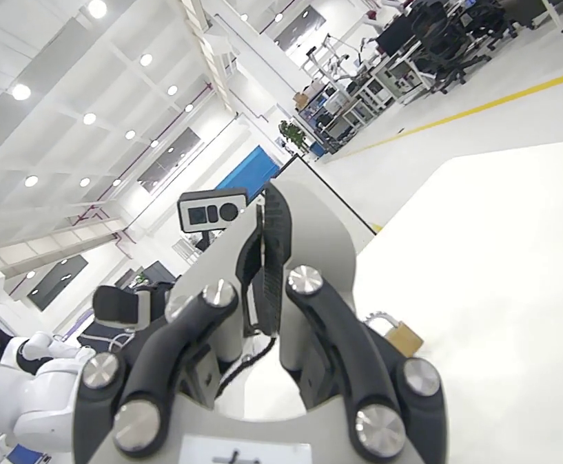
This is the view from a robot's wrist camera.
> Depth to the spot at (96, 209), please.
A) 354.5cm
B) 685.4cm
B
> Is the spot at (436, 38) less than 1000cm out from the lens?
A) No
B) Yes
B
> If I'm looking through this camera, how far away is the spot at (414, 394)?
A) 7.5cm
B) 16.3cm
A
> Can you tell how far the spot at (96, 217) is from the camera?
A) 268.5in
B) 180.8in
A
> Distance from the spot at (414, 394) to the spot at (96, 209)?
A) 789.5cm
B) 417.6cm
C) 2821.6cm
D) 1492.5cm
A
